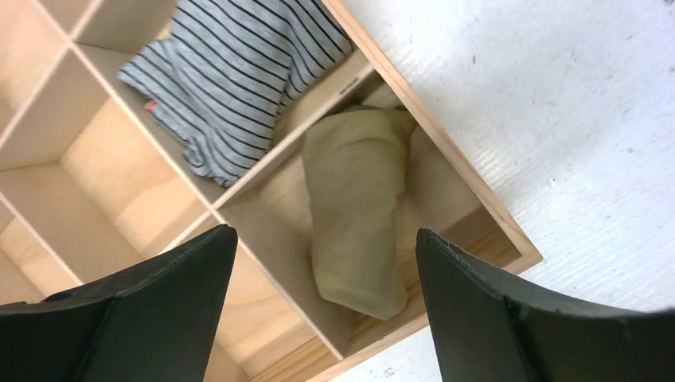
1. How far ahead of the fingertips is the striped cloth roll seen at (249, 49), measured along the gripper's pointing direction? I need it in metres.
0.067 m
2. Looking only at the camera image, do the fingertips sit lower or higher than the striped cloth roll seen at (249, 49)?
lower
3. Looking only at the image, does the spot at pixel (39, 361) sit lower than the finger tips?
yes
